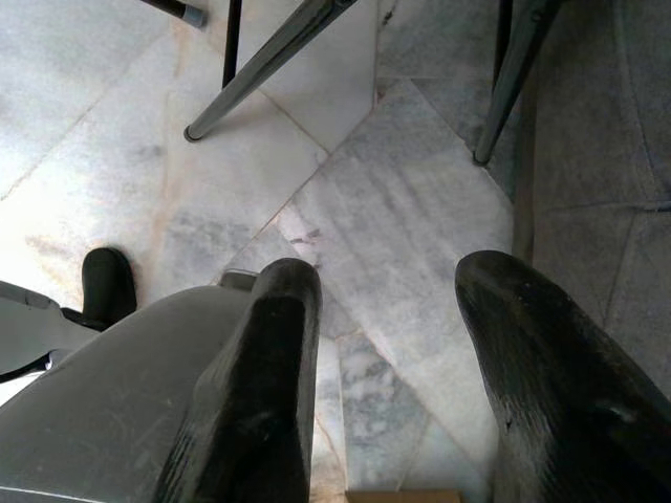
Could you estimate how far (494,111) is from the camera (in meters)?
0.478

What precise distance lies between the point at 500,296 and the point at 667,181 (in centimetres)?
26.5

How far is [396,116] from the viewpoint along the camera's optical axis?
0.650 metres

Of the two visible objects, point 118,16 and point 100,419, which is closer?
point 100,419

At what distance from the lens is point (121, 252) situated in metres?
0.644

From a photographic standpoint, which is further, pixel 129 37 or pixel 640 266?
pixel 129 37

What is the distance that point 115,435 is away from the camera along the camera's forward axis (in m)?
0.111

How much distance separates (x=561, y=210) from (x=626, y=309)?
11.2cm

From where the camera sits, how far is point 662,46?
266 millimetres

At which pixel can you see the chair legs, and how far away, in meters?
(273, 63), 0.359 meters

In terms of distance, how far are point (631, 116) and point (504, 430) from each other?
11.72 inches

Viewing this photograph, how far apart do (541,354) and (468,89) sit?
0.662 meters

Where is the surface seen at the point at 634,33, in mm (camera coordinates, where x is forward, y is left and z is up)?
(289, -205, 147)

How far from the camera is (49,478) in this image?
0.100 meters

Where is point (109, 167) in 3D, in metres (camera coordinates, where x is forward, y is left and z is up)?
(0.630, 0.336, 0.121)

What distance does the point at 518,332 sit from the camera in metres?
0.071

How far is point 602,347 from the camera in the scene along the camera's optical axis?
63 millimetres

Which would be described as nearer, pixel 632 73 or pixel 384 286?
pixel 632 73
